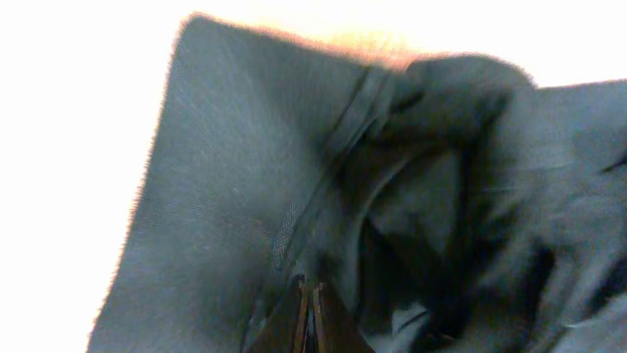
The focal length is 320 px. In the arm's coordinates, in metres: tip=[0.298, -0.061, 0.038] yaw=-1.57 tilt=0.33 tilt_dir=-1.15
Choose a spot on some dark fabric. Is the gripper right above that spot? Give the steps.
Dark fabric: pixel (421, 185)
Spot straight below the gripper: (282, 229)
Gap right in the image ≈ 0.056 m
Gap up in the image ≈ 0.018 m
Image right, in the arm's axes = (cos(yaw), sin(yaw)) = (cos(-1.57), sin(-1.57)) = (0.001, -1.000)
Image up, in the arm's axes = (-sin(yaw), cos(yaw)) = (1.000, 0.001)
Move = gap right × image right + gap up × image up = 0.056 × (0.001, -1.000) + 0.018 × (1.000, 0.001) = (0.018, -0.056) m
Goal = tip + move = (0.298, -0.061) + (0.018, -0.056) = (0.316, -0.117) m
Distance to move = √(0.018² + (-0.056)²) = 0.059 m
Lined up (within 0.02 m)? 0.059 ≥ 0.02, so no
